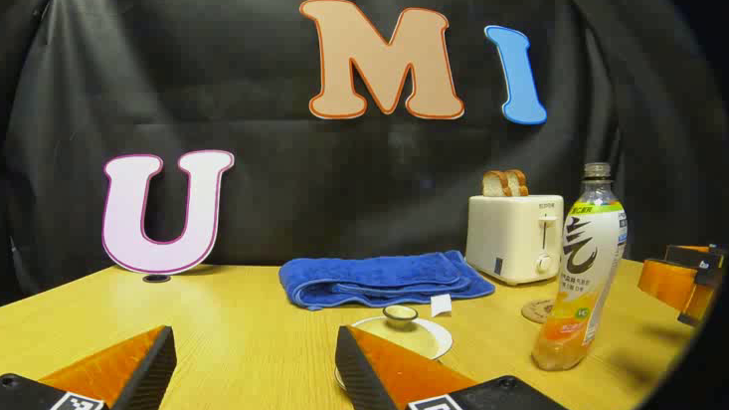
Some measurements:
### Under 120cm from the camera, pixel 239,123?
Yes

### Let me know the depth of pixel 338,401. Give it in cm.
21.8cm

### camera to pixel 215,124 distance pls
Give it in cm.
58.8cm

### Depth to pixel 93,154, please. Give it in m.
0.500m

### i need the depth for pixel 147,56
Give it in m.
0.523m

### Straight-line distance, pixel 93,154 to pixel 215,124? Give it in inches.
11.8in

